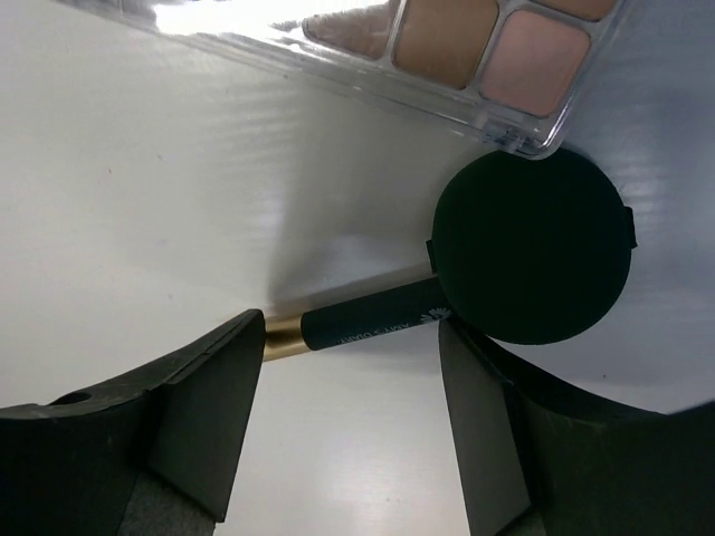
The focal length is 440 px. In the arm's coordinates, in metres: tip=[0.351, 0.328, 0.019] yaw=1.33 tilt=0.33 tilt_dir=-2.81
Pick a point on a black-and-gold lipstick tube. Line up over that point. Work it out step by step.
Black-and-gold lipstick tube: pixel (358, 326)
Spot straight below the gripper: (350, 321)
Gap right in the picture ≈ 0.004 m
Gap up in the picture ≈ 0.002 m
Picture right, in the arm's axes = (cos(yaw), sin(yaw)) = (cos(1.33), sin(1.33)) = (0.238, 0.971)
Picture up, in the arm's axes = (-sin(yaw), cos(yaw)) = (-0.971, 0.238)
Move = gap right · picture right + gap up · picture up = 0.004 · (0.238, 0.971) + 0.002 · (-0.971, 0.238) = (-0.001, 0.004) m
Goal = tip + move = (0.351, 0.328) + (-0.001, 0.004) = (0.350, 0.332) m
Length of the move = √((-0.001)² + 0.004²) = 0.004 m
Lined up before the move (within 0.02 m)? 0.004 < 0.02, so yes
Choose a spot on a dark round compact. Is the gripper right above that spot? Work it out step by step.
Dark round compact: pixel (531, 248)
Spot straight below the gripper: (350, 321)
Gap right in the picture ≈ 0.050 m
Gap up in the picture ≈ 0.038 m
Picture right, in the arm's axes = (cos(yaw), sin(yaw)) = (cos(1.33), sin(1.33)) = (0.238, 0.971)
Picture up, in the arm's axes = (-sin(yaw), cos(yaw)) = (-0.971, 0.238)
Move = gap right · picture right + gap up · picture up = 0.050 · (0.238, 0.971) + 0.038 · (-0.971, 0.238) = (-0.025, 0.058) m
Goal = tip + move = (0.351, 0.328) + (-0.025, 0.058) = (0.326, 0.386) m
Length of the move = √((-0.025)² + 0.058²) = 0.063 m
Lined up (within 0.02 m)? 0.063 ≥ 0.02, so no
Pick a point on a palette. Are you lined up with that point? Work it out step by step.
Palette: pixel (447, 45)
Spot straight below the gripper: (350, 321)
Gap right in the picture ≈ 0.024 m
Gap up in the picture ≈ 0.086 m
Picture right, in the arm's axes = (cos(yaw), sin(yaw)) = (cos(1.33), sin(1.33)) = (0.238, 0.971)
Picture up, in the arm's axes = (-sin(yaw), cos(yaw)) = (-0.971, 0.238)
Move = gap right · picture right + gap up · picture up = 0.024 · (0.238, 0.971) + 0.086 · (-0.971, 0.238) = (-0.078, 0.044) m
Goal = tip + move = (0.351, 0.328) + (-0.078, 0.044) = (0.273, 0.372) m
Length of the move = √((-0.078)² + 0.044²) = 0.090 m
Lined up (within 0.02 m)? 0.090 ≥ 0.02, so no
